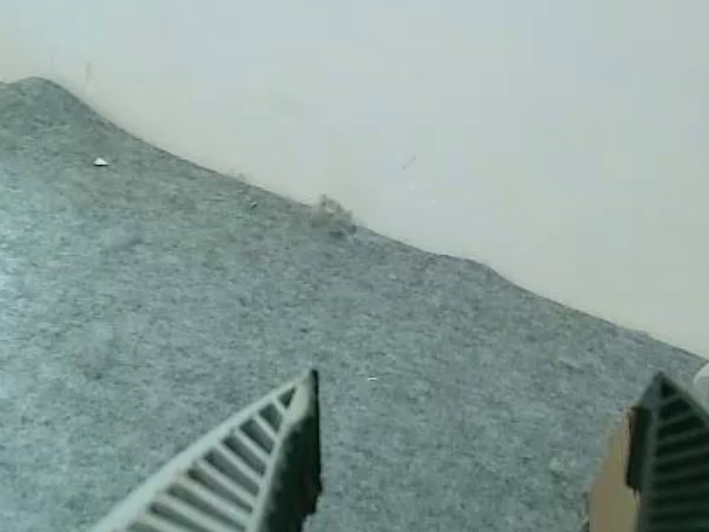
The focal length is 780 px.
<question>Which has the lower depth value, pixel x=169, y=75 or pixel x=626, y=142?</question>
<answer>Pixel x=626, y=142</answer>
